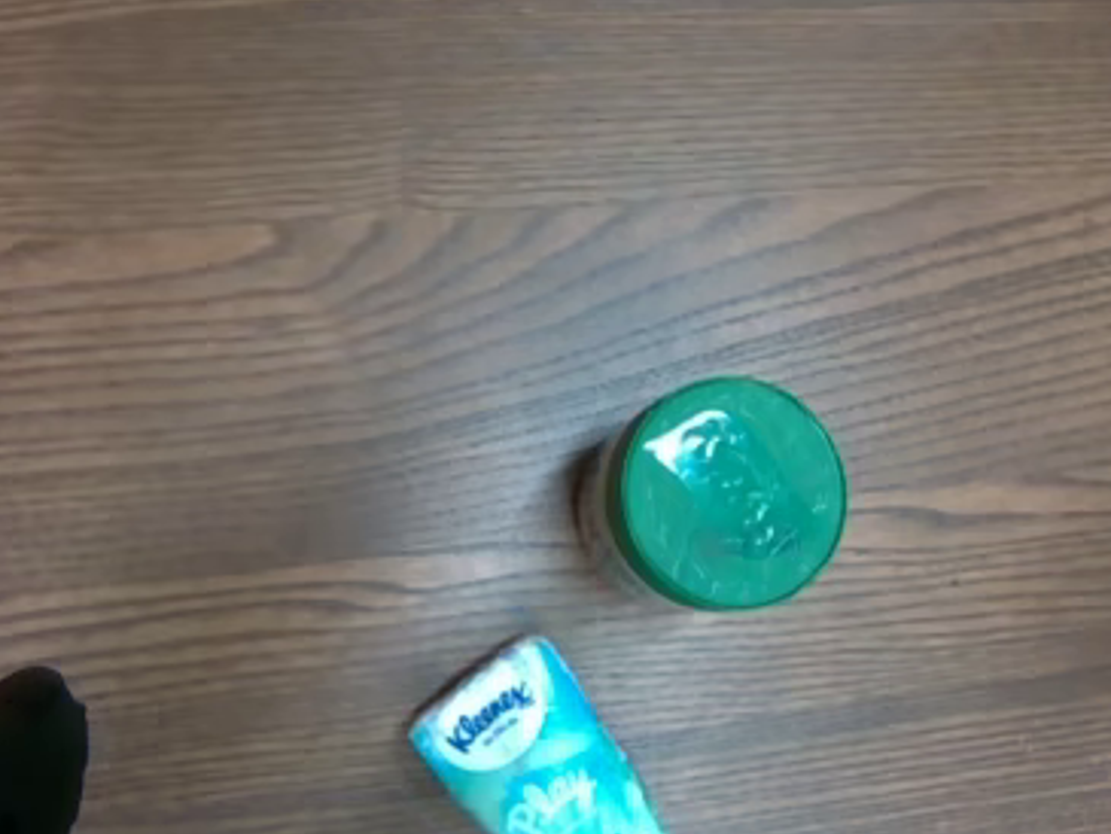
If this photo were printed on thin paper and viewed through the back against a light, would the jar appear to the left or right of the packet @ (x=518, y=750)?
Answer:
left
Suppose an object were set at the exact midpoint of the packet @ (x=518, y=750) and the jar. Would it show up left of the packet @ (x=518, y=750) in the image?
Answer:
no
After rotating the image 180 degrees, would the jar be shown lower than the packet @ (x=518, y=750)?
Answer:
yes
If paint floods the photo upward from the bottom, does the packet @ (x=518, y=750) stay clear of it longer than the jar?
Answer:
no
